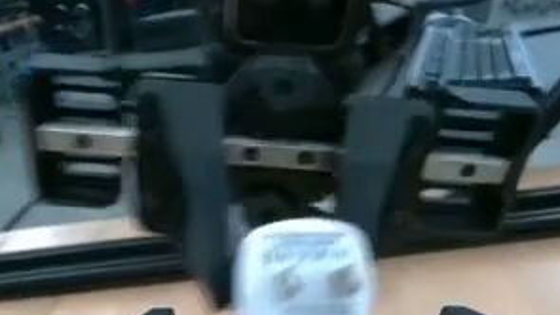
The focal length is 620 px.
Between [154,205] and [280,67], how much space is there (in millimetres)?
67

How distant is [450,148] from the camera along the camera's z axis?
0.230m

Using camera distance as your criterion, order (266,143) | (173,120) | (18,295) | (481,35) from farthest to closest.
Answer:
(481,35) → (18,295) → (266,143) → (173,120)

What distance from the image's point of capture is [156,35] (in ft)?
3.371

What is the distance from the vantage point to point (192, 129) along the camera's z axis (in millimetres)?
190

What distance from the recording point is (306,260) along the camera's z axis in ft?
0.438

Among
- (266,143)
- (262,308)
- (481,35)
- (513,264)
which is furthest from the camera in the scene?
(481,35)

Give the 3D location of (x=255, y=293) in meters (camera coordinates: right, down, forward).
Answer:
(-0.006, 0.030, 0.132)

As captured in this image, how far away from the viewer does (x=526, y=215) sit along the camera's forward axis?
56.3 centimetres

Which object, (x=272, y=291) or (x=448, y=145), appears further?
(x=448, y=145)

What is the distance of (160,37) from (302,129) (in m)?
0.849

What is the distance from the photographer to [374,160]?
0.193 meters

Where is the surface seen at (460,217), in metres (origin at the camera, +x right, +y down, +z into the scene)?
(0.069, 0.023, 0.239)

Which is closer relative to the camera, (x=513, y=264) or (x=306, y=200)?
(x=306, y=200)

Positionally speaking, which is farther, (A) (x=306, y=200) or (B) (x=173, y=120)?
(A) (x=306, y=200)

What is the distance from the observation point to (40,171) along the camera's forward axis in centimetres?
21.9

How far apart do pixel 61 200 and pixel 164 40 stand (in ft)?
2.749

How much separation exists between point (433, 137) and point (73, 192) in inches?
5.25

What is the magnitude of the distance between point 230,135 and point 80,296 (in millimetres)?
395

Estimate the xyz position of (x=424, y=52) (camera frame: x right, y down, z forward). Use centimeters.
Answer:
(20.4, -14.8, 90.7)

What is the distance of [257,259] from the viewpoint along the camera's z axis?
0.134m

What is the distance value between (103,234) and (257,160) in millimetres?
495

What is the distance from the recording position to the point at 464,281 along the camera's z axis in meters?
0.503
